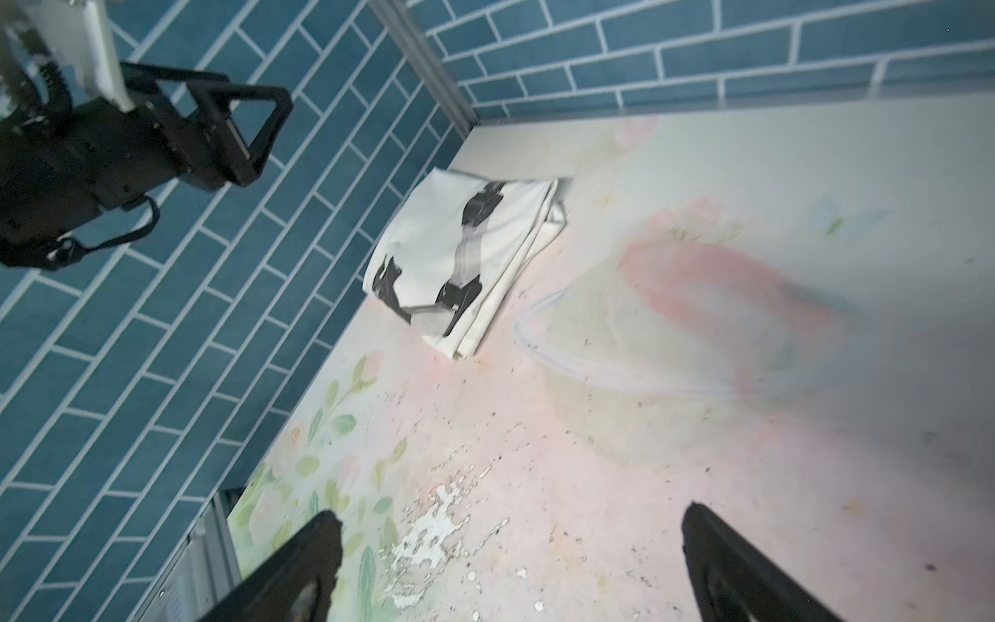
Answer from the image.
L/R offset from the jaws to the cloth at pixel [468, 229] (mm) ... 44 left
the cloth forward offset from the fingertips along the gripper's axis (mm) ... 411
